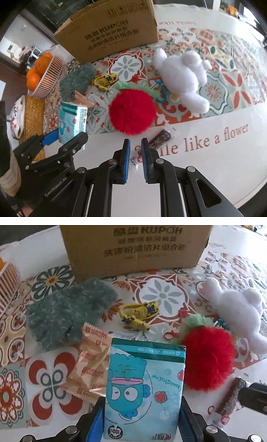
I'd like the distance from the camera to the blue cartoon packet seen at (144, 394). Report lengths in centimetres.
9.5 cm.
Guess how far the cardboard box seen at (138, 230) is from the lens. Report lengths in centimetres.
18.8 cm.
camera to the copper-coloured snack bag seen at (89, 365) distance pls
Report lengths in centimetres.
16.2 cm.
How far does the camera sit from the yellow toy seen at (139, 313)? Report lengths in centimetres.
20.7 cm.
